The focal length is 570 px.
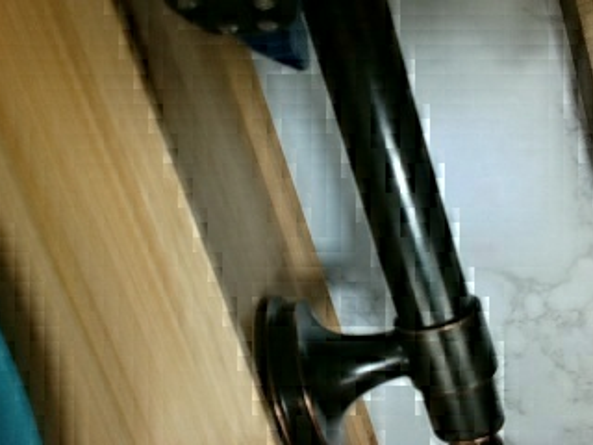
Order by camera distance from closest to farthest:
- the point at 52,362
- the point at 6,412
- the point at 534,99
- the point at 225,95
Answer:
the point at 6,412 < the point at 52,362 < the point at 225,95 < the point at 534,99

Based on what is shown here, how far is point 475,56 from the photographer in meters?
0.221

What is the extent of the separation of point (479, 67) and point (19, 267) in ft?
0.584

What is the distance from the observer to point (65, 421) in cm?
12.5

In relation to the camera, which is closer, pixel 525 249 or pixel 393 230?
pixel 393 230

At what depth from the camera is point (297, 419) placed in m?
0.144

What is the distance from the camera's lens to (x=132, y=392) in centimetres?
12.2

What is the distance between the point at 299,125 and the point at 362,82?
9.3 centimetres

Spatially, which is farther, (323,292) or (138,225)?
(323,292)

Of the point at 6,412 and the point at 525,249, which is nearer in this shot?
the point at 6,412

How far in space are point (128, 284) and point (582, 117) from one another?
18.7 cm

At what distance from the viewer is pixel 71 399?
0.405 feet

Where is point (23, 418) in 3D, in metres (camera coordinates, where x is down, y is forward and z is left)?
(0.033, 0.101, 0.046)

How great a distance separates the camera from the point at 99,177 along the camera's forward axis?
0.372ft

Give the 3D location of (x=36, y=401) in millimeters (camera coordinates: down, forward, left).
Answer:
(37, 124, 54)

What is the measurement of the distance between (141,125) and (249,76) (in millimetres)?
115

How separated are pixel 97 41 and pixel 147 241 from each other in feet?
0.126

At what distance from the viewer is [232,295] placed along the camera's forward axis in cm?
12.3

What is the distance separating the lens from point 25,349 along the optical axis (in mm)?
122

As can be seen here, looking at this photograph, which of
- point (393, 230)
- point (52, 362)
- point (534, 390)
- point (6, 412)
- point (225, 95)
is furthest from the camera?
point (534, 390)

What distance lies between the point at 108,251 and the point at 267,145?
0.366 feet

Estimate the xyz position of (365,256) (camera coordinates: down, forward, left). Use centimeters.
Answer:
(1.5, 24.1, -3.0)

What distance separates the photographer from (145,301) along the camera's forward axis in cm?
11.8
